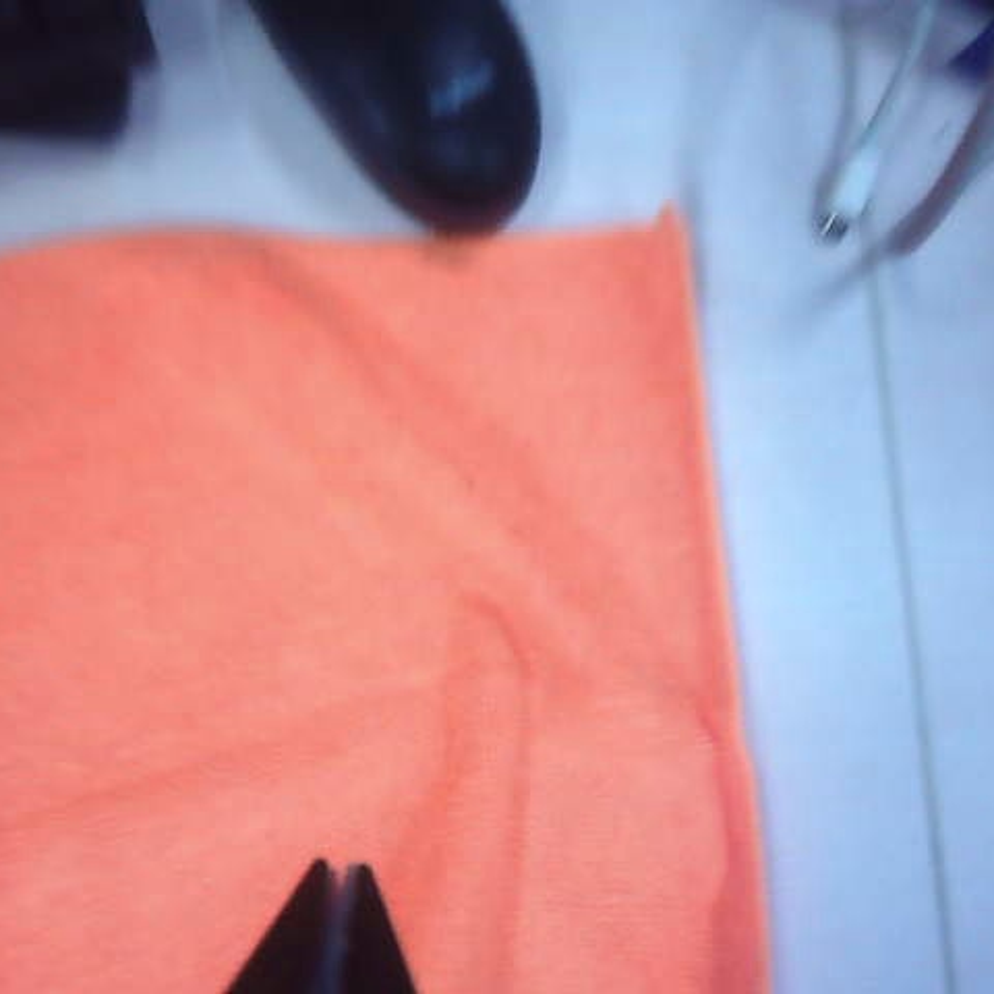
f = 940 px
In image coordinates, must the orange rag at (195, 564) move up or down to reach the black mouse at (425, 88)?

Up

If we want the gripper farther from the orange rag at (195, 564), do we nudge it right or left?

Right

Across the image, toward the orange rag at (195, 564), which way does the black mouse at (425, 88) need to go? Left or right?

Left

